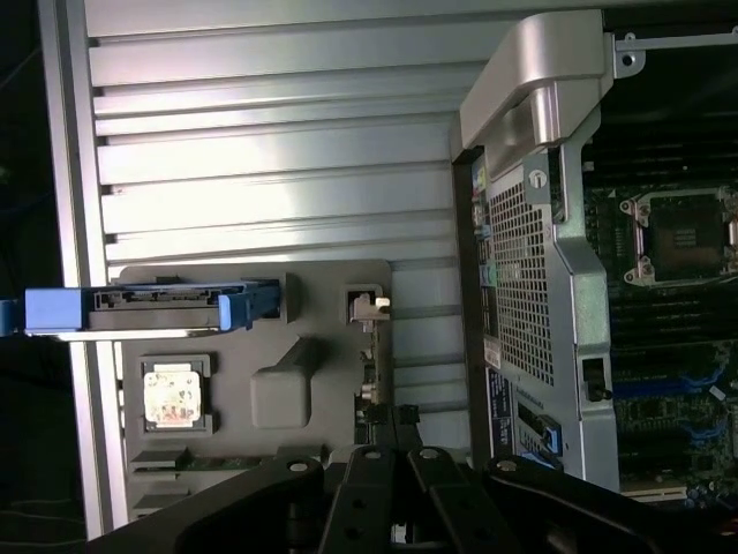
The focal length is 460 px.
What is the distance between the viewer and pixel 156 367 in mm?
353

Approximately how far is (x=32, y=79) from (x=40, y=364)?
0.751 meters

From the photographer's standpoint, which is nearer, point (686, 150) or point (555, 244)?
point (555, 244)

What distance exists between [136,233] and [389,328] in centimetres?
22.3

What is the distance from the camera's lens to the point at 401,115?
370mm

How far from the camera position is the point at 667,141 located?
354mm

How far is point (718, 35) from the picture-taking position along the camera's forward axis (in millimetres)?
206

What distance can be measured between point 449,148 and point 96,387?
35.0 cm

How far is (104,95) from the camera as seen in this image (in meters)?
0.372

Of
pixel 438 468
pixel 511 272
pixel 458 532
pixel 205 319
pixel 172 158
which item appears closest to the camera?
pixel 458 532

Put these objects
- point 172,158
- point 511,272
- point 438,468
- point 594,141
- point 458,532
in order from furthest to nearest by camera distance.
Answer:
1. point 172,158
2. point 594,141
3. point 511,272
4. point 438,468
5. point 458,532

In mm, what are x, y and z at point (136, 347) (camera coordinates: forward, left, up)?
(364, 187, -52)

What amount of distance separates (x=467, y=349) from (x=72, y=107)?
37.9cm

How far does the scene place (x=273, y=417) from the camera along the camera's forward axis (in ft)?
0.751

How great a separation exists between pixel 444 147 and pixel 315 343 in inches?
7.53

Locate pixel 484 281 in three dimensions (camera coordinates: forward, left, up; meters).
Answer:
(0.344, -0.089, 0.001)

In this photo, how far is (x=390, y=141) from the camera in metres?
0.371

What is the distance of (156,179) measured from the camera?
0.370 meters

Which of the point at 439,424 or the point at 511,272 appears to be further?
the point at 439,424

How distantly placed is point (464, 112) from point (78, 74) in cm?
31.4

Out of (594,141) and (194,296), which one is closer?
(194,296)

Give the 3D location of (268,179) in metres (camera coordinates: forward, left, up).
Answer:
(0.371, 0.082, 0.085)

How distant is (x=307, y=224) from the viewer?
373mm
